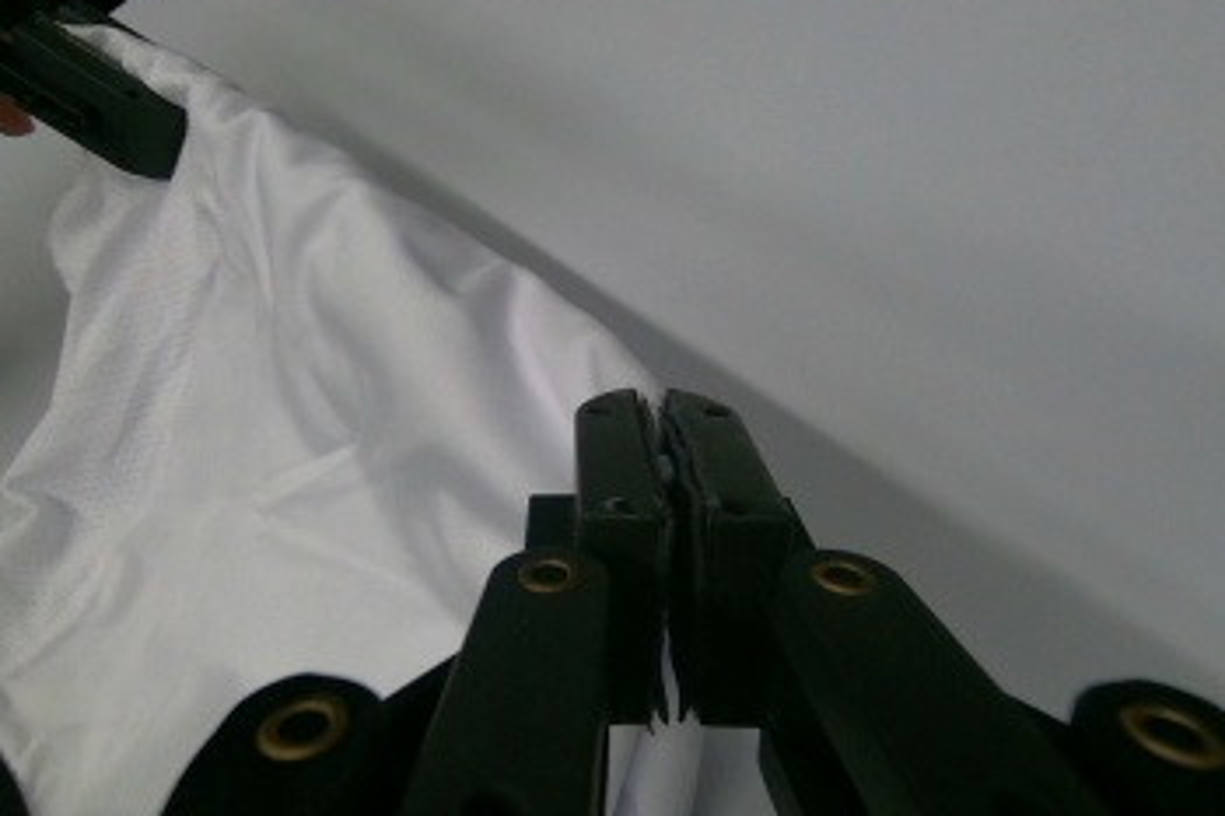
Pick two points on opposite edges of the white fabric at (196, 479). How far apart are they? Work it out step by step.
Actual size ≈ 16.4 cm
Edge pixels: (14, 765), (380, 193)
Size in the image = sqrt((380 - 14)^2 + (765 - 193)^2) = 679 px
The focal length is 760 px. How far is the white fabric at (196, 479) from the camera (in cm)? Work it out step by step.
Depth = focal length * actual size / size in the image = 760 * 16.4 / 679 = 18.4 cm
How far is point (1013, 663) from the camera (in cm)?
13.7
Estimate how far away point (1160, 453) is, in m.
0.146
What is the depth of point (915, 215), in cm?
19.1
